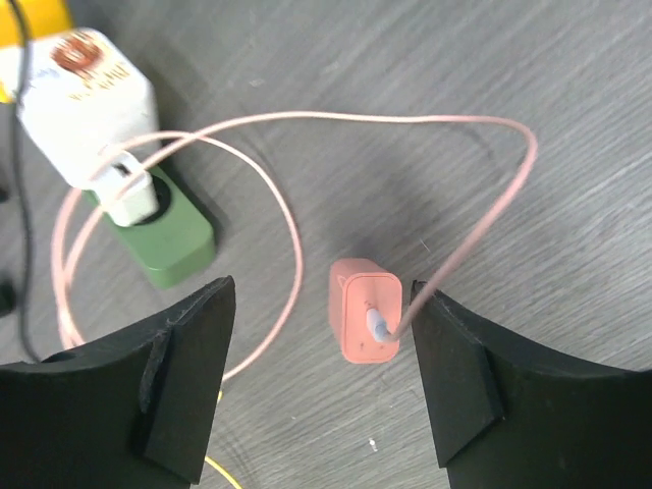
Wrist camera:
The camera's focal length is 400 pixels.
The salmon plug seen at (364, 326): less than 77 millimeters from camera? No.
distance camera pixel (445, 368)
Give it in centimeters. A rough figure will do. I'd say 11 centimeters.
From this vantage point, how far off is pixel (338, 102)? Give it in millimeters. Roughly 228 millimeters.
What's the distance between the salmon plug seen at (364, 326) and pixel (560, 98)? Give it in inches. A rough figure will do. About 6 inches.
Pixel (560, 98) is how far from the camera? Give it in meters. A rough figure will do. Pixel (560, 98) sits about 0.19 meters away.
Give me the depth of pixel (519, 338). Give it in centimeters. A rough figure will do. Depth: 9 centimeters.
